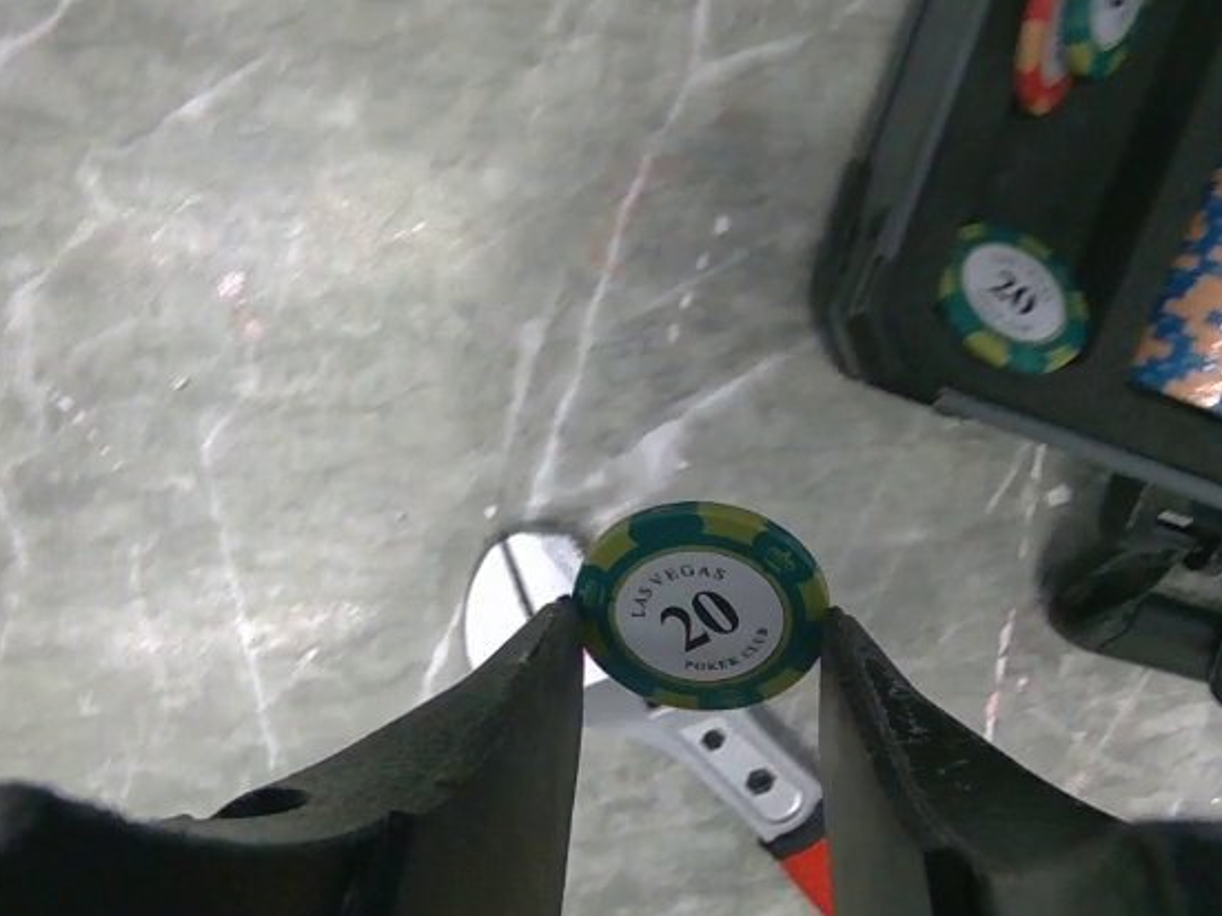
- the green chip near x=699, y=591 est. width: 3.8 cm
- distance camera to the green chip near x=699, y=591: 14.2 cm
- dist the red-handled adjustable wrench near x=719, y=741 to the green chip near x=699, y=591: 14.5 cm
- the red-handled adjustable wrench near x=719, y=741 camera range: 27.7 cm
